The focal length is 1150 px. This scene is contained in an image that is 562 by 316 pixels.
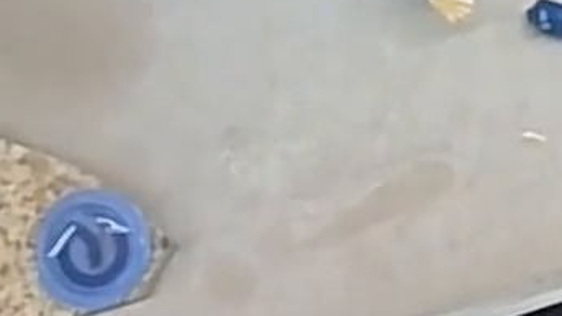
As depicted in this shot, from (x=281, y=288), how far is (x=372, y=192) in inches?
1.35

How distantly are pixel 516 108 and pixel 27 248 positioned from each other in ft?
0.432

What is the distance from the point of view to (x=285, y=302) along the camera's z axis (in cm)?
29.4

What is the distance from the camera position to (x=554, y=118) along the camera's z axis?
0.295 meters

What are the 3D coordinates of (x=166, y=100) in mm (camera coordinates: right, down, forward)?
(-30, -15, 307)

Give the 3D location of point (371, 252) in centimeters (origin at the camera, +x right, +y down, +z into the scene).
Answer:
(2.3, 2.4, 29.3)

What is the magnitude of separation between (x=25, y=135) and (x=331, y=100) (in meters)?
0.082

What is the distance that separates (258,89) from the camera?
0.305 meters

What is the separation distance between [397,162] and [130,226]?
0.231 ft

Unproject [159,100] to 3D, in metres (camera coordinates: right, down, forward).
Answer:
(-0.032, -0.015, 0.307)

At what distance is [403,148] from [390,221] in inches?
0.78

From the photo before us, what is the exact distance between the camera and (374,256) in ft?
0.960

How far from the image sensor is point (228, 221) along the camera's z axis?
300 mm

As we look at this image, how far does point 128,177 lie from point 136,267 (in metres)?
0.025

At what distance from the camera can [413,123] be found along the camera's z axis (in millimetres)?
300

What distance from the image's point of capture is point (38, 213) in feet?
0.984

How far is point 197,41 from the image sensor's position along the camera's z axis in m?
0.308

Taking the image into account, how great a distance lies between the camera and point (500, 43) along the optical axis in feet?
0.982
